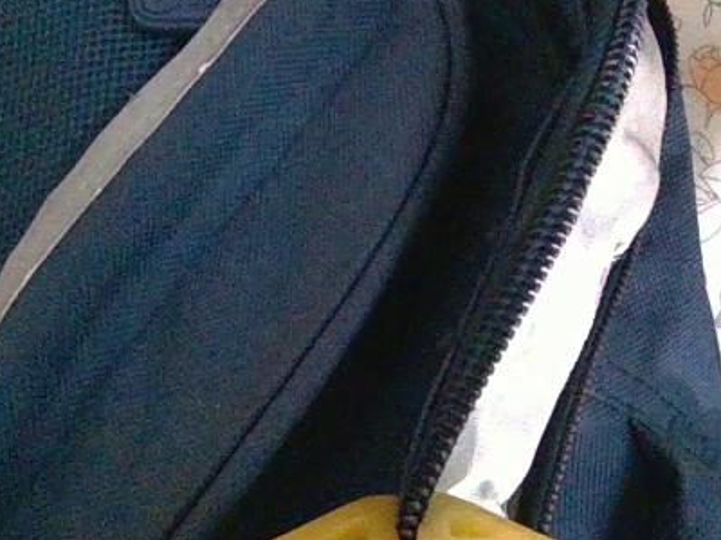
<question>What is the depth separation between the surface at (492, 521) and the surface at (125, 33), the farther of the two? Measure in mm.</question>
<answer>54 mm</answer>
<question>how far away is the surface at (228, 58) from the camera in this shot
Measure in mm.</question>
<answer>124 mm</answer>
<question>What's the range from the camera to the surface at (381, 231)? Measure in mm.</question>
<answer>115 mm</answer>
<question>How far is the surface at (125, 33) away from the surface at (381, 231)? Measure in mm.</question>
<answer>64 mm</answer>
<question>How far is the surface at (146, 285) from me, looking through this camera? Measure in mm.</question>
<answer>118 mm</answer>
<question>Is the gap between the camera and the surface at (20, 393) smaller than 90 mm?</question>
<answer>no</answer>
